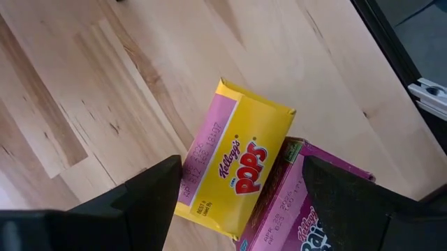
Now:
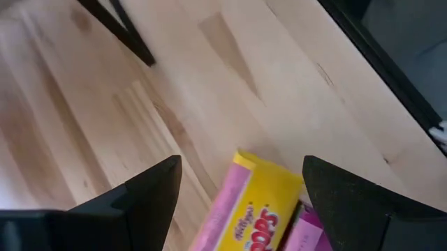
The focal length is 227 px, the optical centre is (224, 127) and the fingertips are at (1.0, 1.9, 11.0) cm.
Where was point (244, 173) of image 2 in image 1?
[229, 104]
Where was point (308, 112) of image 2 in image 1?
[293, 64]
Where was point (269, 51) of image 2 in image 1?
out of view
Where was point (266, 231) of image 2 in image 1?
[254, 167]
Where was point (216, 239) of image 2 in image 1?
[199, 178]
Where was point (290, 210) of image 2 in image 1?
[278, 145]
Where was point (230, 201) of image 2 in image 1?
[213, 136]
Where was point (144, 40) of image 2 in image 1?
out of view
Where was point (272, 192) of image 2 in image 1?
[259, 126]
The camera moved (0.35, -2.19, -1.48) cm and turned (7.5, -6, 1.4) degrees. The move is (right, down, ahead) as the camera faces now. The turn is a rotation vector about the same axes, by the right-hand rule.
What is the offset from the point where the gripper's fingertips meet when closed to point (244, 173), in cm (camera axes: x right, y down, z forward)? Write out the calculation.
In image 1: (229, 104)
Lens distortion: small
With the camera's turn undone = (229, 104) rotated by (-7.5, 6, -1.4) degrees = (253, 133)
Shift in y = 133 - 173 = -40 px
Pixels from centre = 133 - 127 = 6 px
Depth = (focal length × move down - pixels from centre × move ahead) / shift = (227 × (-2.19) - 6 × (-1.48)) / (-40) = (-497.13 - (-8.88)) / (-40) = -488.25 / (-40) = 12.2 cm
Right of the camera = (x - centre x) × depth / focal length = (244 - 224) × 12.2 / 227 = 1.1 cm
Down from the camera = (y - centre y) × depth / focal length = (173 - 127) × 12.2 / 227 = 2.5 cm
Offset = (right, down, depth) - fingertips = (1.1, 2.5, 12.2) - (1.0, 1.9, 11.0) = (0.1, 0.6, 1.2) cm
Between the fingers? maybe
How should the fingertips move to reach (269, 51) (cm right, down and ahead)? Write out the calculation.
In image 1: out of view, so can't triangulate
Estimated depth ≈ 26.4 cm
Right of the camera = (x - centre x) × depth / focal length = (269 - 224) × 26.4 / 227 = 5.2 cm
Down from the camera = (y - centre y) × depth / focal length = (51 - 127) × 26.4 / 227 = -8.8 cm
Offset = (right, down, depth) - fingertips = (5.2, -8.8, 26.4) - (1.0, 1.9, 11.0) = (4.2, -10.7, 15.4) cm
Between the fingers? no
